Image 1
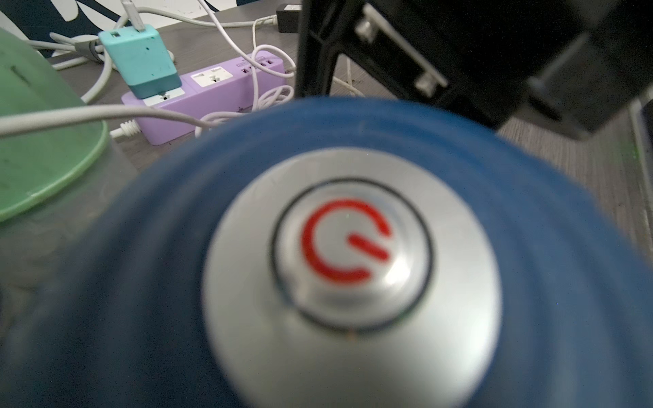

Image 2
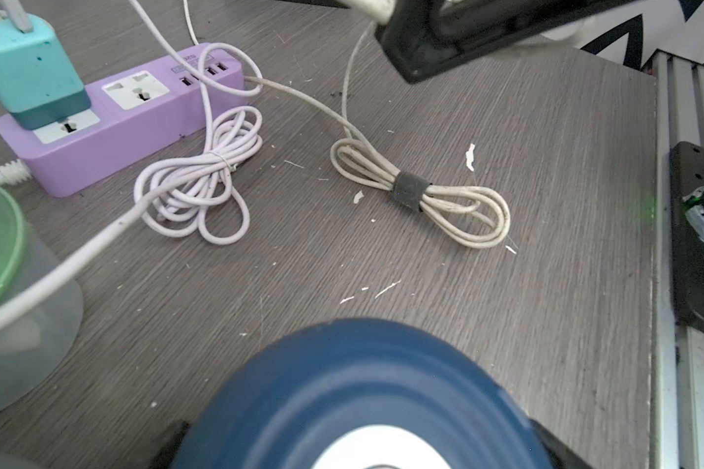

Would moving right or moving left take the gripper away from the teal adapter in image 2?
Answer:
right
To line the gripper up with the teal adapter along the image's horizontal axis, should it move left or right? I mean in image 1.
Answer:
left
